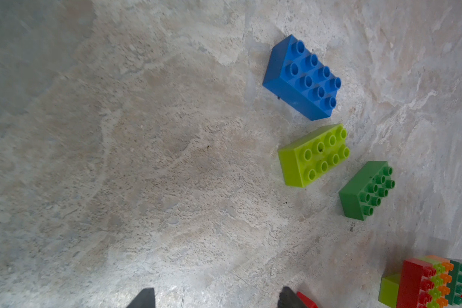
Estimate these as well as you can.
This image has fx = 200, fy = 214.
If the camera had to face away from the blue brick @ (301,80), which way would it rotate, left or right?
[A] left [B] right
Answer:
A
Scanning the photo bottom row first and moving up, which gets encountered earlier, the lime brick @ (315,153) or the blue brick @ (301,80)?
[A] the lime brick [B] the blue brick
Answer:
A
